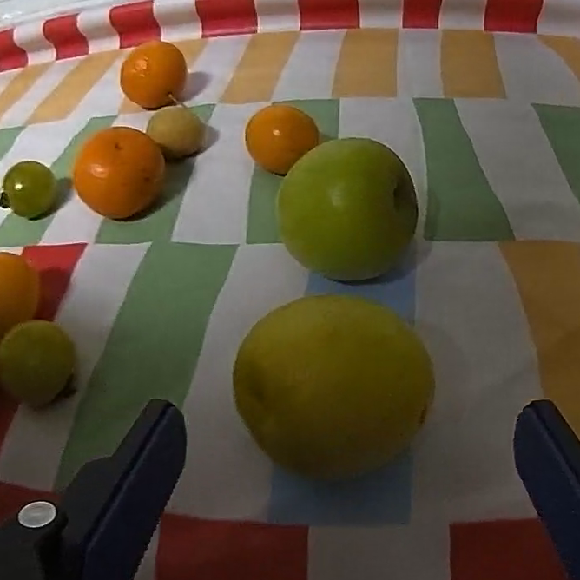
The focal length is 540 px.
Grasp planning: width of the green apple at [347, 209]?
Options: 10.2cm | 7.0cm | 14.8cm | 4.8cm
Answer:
4.8cm
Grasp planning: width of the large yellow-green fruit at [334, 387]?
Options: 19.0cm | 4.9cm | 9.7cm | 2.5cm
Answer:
4.9cm
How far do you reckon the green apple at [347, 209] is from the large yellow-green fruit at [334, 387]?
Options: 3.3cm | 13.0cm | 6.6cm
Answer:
6.6cm
